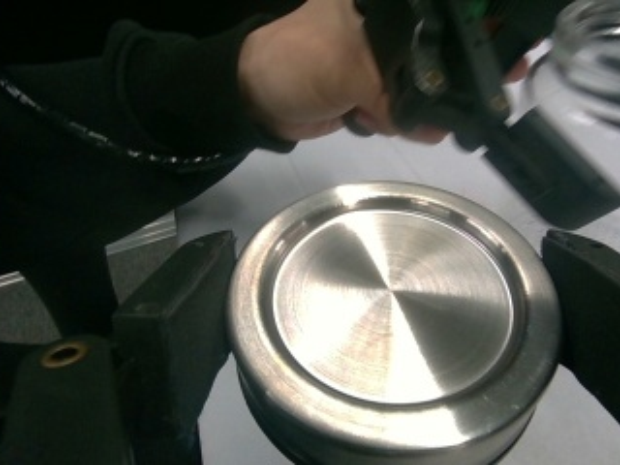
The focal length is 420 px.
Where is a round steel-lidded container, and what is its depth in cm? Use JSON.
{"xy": [394, 328], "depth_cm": 8.1}
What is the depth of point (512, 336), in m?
0.08
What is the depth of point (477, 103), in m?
0.12
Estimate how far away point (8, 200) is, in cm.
26.4
